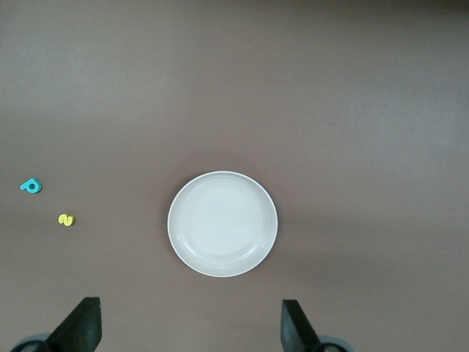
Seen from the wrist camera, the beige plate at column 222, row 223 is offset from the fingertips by 1.2 inches right.
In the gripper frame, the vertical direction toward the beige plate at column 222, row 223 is down.
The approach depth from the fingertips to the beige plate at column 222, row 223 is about 16.2 inches.
